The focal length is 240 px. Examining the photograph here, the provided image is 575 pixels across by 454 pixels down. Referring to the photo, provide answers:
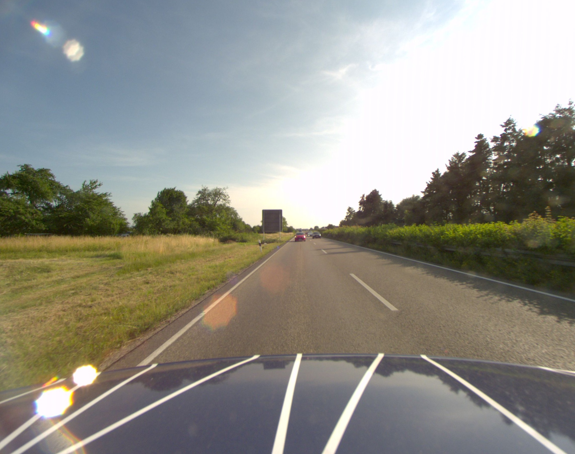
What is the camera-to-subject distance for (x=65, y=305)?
689 cm

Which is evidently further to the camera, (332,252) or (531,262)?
(332,252)

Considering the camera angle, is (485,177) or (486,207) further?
(485,177)

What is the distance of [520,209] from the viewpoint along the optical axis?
26.9 m

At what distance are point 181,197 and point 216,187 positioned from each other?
12179 mm

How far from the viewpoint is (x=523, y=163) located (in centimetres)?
2771

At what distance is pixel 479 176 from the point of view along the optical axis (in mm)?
34575

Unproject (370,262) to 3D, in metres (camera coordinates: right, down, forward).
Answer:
(4.23, 1.79, 11.95)

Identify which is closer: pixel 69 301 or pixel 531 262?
pixel 531 262

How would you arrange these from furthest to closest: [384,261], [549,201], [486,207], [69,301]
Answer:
[486,207]
[549,201]
[384,261]
[69,301]

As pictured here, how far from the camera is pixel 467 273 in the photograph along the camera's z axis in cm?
835

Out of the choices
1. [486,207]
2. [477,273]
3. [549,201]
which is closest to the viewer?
[477,273]

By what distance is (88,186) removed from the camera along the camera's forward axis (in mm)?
36953

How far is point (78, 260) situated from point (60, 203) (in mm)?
43224

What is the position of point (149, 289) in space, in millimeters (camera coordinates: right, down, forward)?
(-4584, 2121, 8276)

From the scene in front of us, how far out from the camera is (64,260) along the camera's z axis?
50.2 feet

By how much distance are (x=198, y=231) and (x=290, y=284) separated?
122 feet

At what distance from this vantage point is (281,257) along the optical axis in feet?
51.6

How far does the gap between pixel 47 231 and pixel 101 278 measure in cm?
3844

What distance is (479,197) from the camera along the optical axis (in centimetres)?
3491

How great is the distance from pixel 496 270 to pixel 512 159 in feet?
102

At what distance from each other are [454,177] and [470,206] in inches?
252

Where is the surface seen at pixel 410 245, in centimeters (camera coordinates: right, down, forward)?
(700, 106, 1331)
